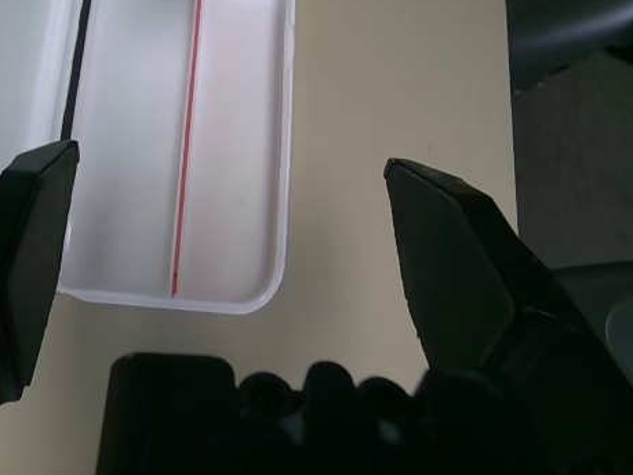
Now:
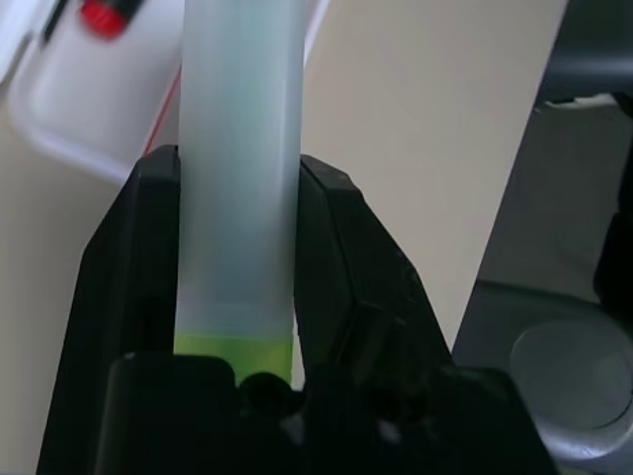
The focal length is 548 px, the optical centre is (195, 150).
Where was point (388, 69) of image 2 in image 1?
[370, 123]
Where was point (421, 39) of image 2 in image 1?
[389, 85]
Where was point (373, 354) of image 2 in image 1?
on the gripper
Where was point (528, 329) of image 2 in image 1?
[619, 307]
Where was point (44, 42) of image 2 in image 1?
hidden
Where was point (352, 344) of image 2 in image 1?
on the gripper
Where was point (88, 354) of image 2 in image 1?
on the gripper
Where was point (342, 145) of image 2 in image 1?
[354, 207]
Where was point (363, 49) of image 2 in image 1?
[341, 113]
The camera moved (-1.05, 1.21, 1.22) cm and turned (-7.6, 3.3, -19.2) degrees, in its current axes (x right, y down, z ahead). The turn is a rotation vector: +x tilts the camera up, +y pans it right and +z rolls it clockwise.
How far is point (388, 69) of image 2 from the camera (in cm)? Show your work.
In image 1: (370, 123)
Lens distortion: small
Without the rotation = (370, 123) rotated by (7.6, -3.3, 19.2) degrees = (349, 105)
Parallax in x = 349 - 388 = -39 px
Pixels from centre = 349 - 195 = 154 px
Depth = (focal length * move right - pixels from centre * move ahead) / parallax = (548 * (-1.05) - 154 * 1.22) / (-39) = (-575.4 - 187.88) / (-39) = -763.28 / (-39) = 19.6 cm
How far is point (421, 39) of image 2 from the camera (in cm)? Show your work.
In image 1: (389, 85)
Lens distortion: small
Without the rotation = (389, 85) rotated by (7.6, -3.3, 19.2) degrees = (380, 76)
Parallax in x = 380 - 421 = -41 px
Pixels from centre = 380 - 195 = 185 px
Depth = (focal length * move right - pixels from centre * move ahead) / parallax = (548 * (-1.05) - 185 * 1.22) / (-41) = (-575.4 - 225.7) / (-41) = -801.1 / (-41) = 19.5 cm
